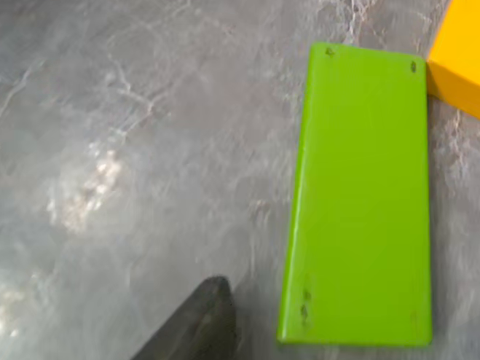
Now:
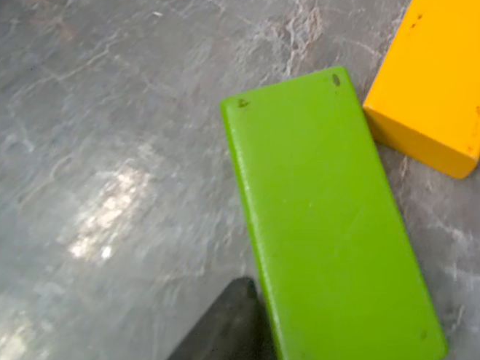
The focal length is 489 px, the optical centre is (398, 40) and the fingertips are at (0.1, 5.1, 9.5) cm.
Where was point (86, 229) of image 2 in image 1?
[184, 158]
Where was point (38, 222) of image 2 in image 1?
[141, 150]
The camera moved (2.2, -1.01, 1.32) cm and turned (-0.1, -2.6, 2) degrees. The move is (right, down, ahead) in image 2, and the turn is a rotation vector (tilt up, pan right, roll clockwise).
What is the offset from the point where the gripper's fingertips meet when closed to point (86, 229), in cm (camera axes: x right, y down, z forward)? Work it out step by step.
Match in image 1: (184, 158)
Lens distortion: small
Without the rotation = (184, 158) rotated by (0.1, 2.6, -2) degrees = (214, 162)
Disparity in x = 214 - 86 = 128 px
Pixels from centre = 214 - 398 = -184 px
Depth = (focal length * move right - pixels from centre * move ahead) / disparity = (489 * 2.2 - (-184) * 1.32) / 128 = (1075.8 - (-242.88)) / 128 = 1318.68 / 128 = 10.3 cm
Right of the camera ~ -6.6 cm
Down from the camera ~ 3.7 cm
Offset = (right, down, depth) - fingertips = (-6.6, 3.7, 10.3) - (0.1, 5.1, 9.5) = (-6.7, -1.4, 0.8) cm
Would closing now pinch that exact spot? no
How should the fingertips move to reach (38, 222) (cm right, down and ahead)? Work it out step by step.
Match in image 1: (141, 150)
Lens distortion: small
Without the rotation = (141, 150) rotated by (0.1, 2.6, -2) degrees = (173, 155)
Disparity in x = 173 - 38 = 135 px
Pixels from centre = 173 - 398 = -225 px
Depth = (focal length * move right - pixels from centre * move ahead) / disparity = (489 * 2.2 - (-225) * 1.32) / 135 = (1075.8 - (-297)) / 135 = 1372.8 / 135 = 10.2 cm
Right of the camera ~ -7.5 cm
Down from the camera ~ 3.5 cm
Offset = (right, down, depth) - fingertips = (-7.5, 3.5, 10.2) - (0.1, 5.1, 9.5) = (-7.6, -1.6, 0.7) cm
Would closing now pinch that exact spot? no
